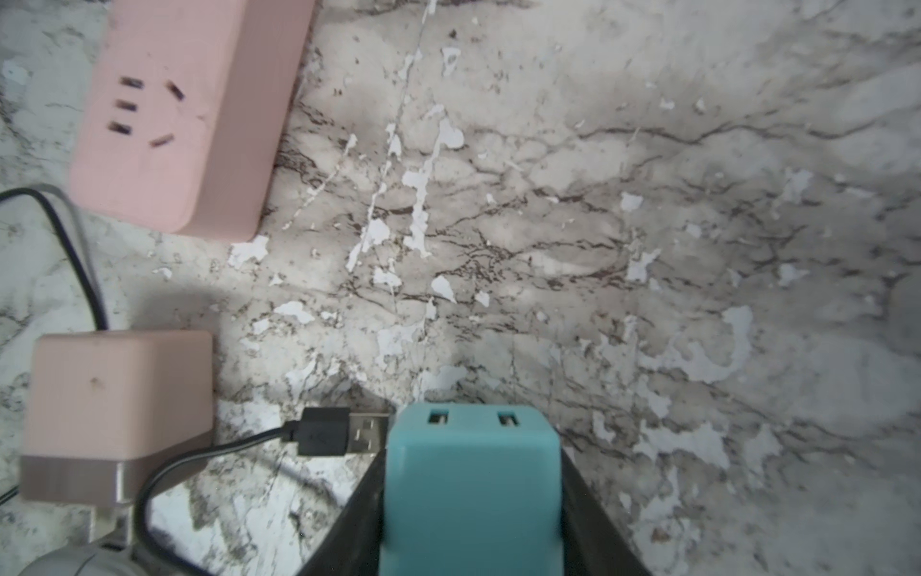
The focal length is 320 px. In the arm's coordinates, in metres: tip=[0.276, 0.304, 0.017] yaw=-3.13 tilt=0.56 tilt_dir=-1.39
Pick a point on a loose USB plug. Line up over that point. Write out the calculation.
Loose USB plug: at (343, 431)
Spot straight below the gripper: (464, 470)
Error right in the image ~ -0.037 m
Error up in the image ~ 0.008 m
Image right, in the arm's axes = (cos(yaw), sin(yaw)) = (cos(-3.13), sin(-3.13)) = (-1.000, -0.012)
Image up, in the arm's axes = (-sin(yaw), cos(yaw)) = (0.012, -1.000)
Move = error right * image right + error up * image up = -0.037 * (-1.000, -0.012) + 0.008 * (0.012, -1.000) = (0.037, -0.008) m
Goal = tip + move = (0.276, 0.304) + (0.037, -0.008) = (0.313, 0.296) m
Distance to move = sqrt(0.037**2 + (-0.008)**2) = 0.038 m
Lined up already (within 0.02 m)? 0.038 >= 0.02, so no
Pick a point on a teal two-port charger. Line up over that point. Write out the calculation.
Teal two-port charger: at (470, 509)
Spot straight below the gripper: (464, 470)
Error right in the image ~ 0.004 m
Error up in the image ~ 0.004 m
Image right, in the arm's axes = (cos(yaw), sin(yaw)) = (cos(-3.13), sin(-3.13)) = (-1.000, -0.012)
Image up, in the arm's axes = (-sin(yaw), cos(yaw)) = (0.012, -1.000)
Move = error right * image right + error up * image up = 0.004 * (-1.000, -0.012) + 0.004 * (0.012, -1.000) = (-0.004, -0.004) m
Goal = tip + move = (0.276, 0.304) + (-0.004, -0.004) = (0.272, 0.300) m
Distance to move = sqrt((-0.004)**2 + (-0.004)**2) = 0.006 m
Lined up already (within 0.02 m)? 0.006 < 0.02, so yes
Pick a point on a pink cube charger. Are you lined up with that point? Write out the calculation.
Pink cube charger: at (120, 413)
Spot straight below the gripper: (464, 470)
Error right in the image ~ -0.095 m
Error up in the image ~ 0.015 m
Image right, in the arm's axes = (cos(yaw), sin(yaw)) = (cos(-3.13), sin(-3.13)) = (-1.000, -0.012)
Image up, in the arm's axes = (-sin(yaw), cos(yaw)) = (0.012, -1.000)
Move = error right * image right + error up * image up = -0.095 * (-1.000, -0.012) + 0.015 * (0.012, -1.000) = (0.095, -0.014) m
Goal = tip + move = (0.276, 0.304) + (0.095, -0.014) = (0.371, 0.290) m
Distance to move = sqrt(0.095**2 + (-0.014)**2) = 0.096 m
Lined up (within 0.02 m)? 0.096 >= 0.02, so no
